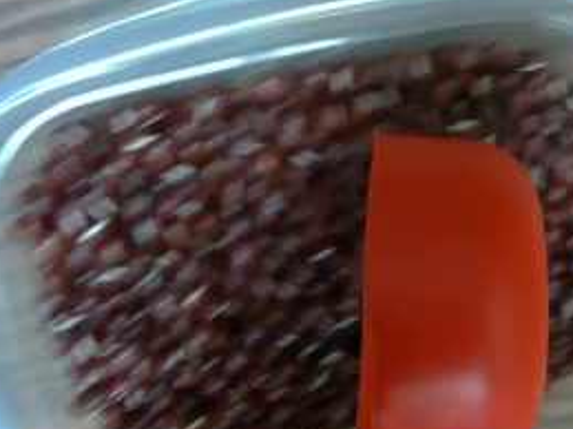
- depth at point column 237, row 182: 17.0 cm
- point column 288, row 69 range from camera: 16.7 cm
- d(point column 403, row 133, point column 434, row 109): 0.9 cm
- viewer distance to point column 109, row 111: 15.6 cm
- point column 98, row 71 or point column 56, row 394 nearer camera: point column 98, row 71
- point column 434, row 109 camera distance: 16.8 cm
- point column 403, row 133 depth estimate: 16.9 cm
